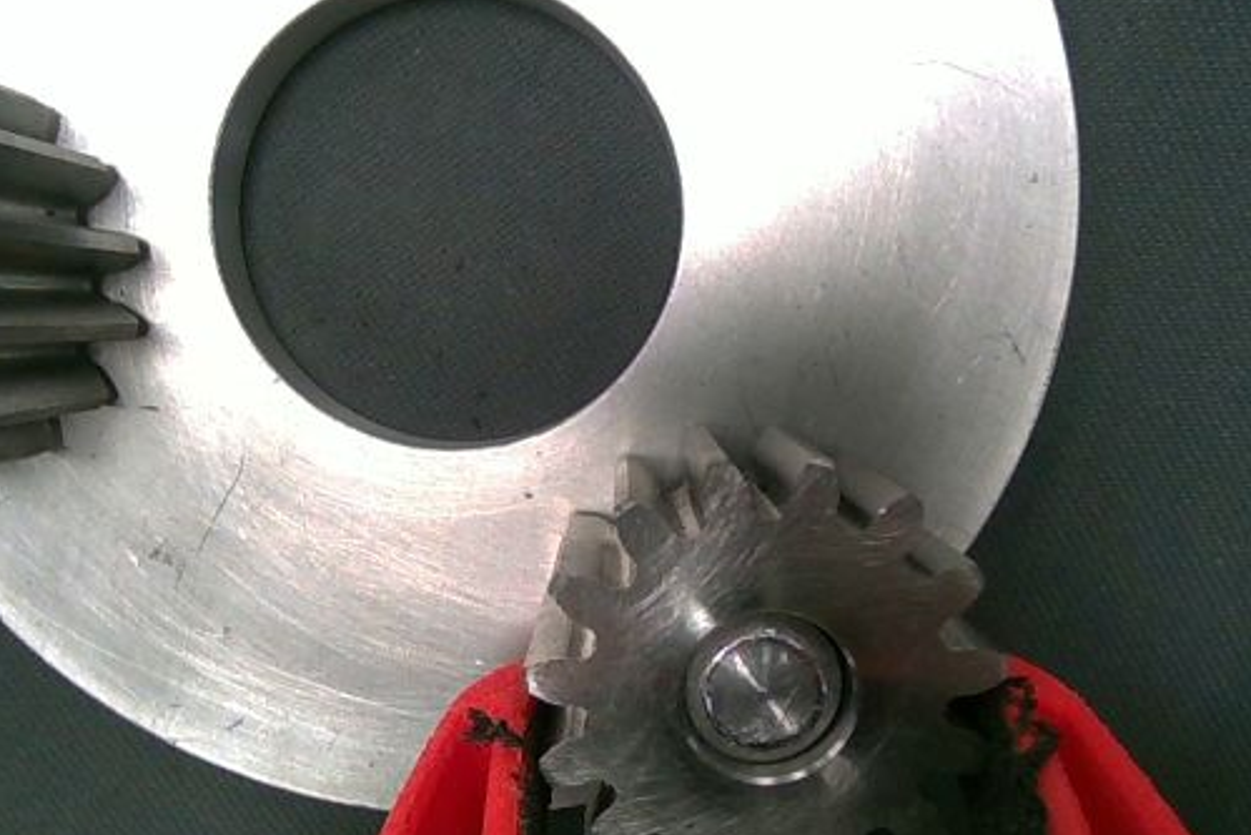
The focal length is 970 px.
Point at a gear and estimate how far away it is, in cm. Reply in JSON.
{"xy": [753, 653], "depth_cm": 8.0}
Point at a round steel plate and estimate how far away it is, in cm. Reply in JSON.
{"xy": [274, 582], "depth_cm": 10.6}
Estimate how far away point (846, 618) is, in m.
0.08
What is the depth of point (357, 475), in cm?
10.5
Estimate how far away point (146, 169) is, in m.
0.10
